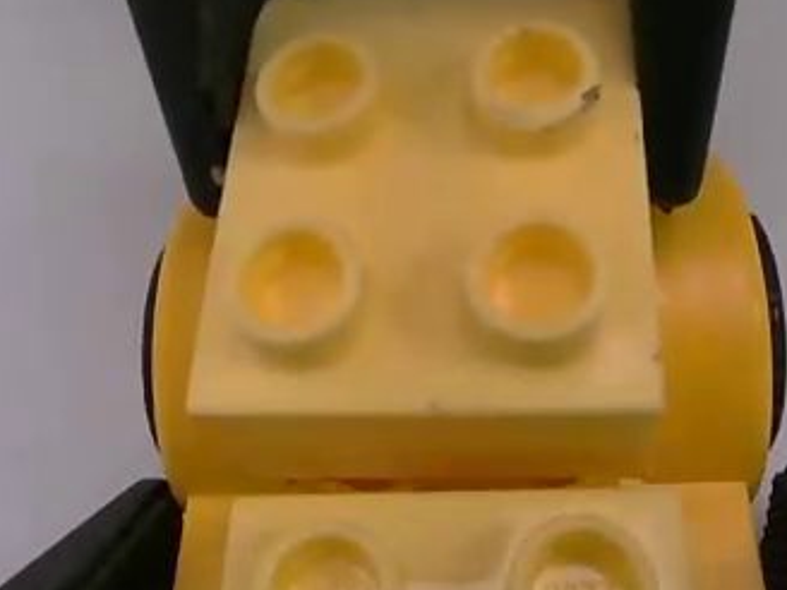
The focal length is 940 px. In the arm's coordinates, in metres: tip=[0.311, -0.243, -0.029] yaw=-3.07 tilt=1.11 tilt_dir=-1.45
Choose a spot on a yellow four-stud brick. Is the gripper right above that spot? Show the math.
Yellow four-stud brick: at (430, 358)
Where the gripper would land: (476, 526)
Error right in the image: about 0.001 m
Error up in the image: about 0.001 m
Image right, in the arm's axes = (cos(yaw), sin(yaw)) = (cos(-3.07), sin(-3.07)) = (-0.997, -0.072)
Image up, in the arm's axes = (-sin(yaw), cos(yaw)) = (0.072, -0.997)
Move = error right * image right + error up * image up = 0.001 * (-0.997, -0.072) + 0.001 * (0.072, -0.997) = (-0.001, -0.001) m
New position = tip + move = (0.311, -0.243) + (-0.001, -0.001) = (0.310, -0.244) m
Length of the move = sqrt((-0.001)^2 + (-0.001)^2) = 0.001 m
Lined up (within 0.02 m)? 0.001 < 0.02, so yes
